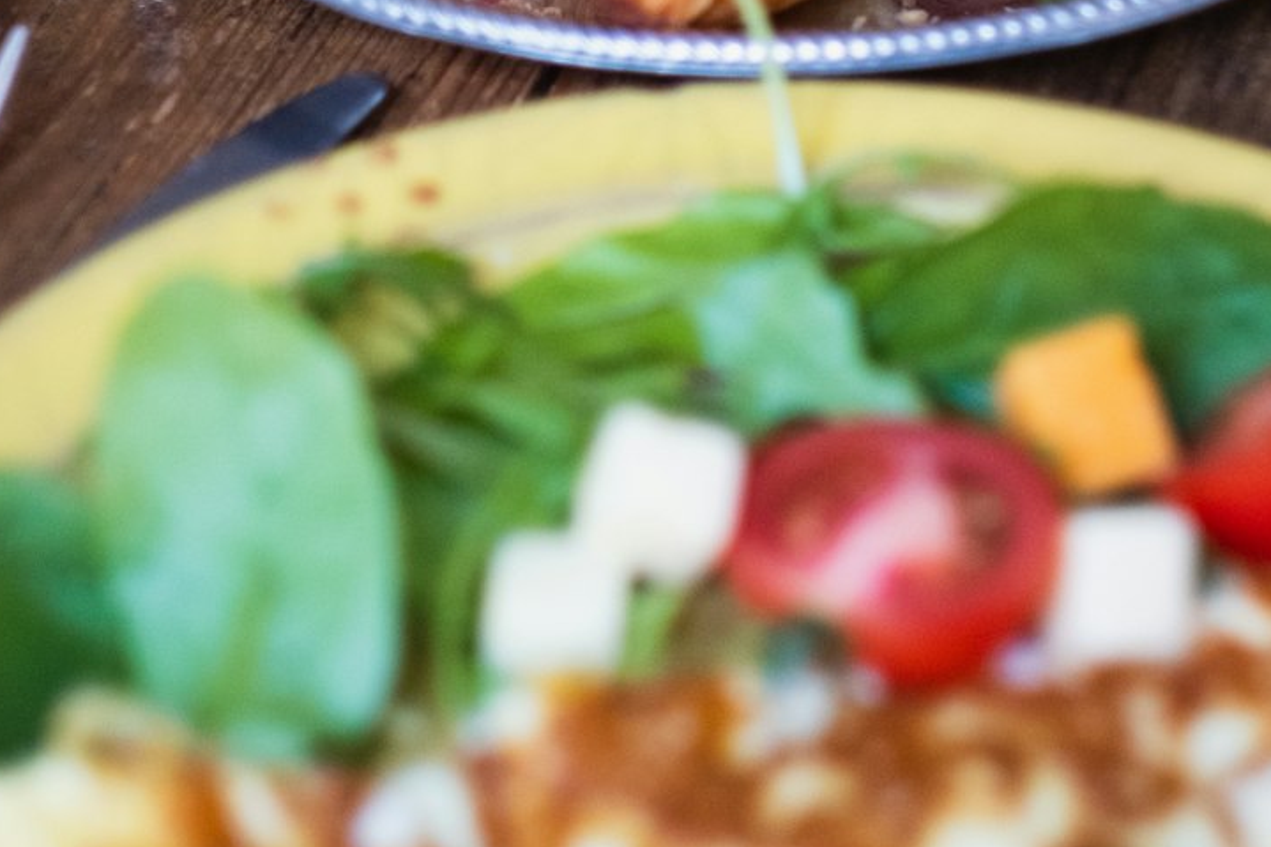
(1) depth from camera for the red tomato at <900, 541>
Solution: About 52.5 centimetres
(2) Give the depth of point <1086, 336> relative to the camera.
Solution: About 53.8 centimetres
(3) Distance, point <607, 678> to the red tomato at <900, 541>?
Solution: About 3.9 centimetres
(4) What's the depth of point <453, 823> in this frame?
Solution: About 51.6 centimetres
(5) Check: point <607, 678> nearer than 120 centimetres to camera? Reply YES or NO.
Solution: YES
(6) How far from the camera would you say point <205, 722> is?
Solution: About 51.9 centimetres
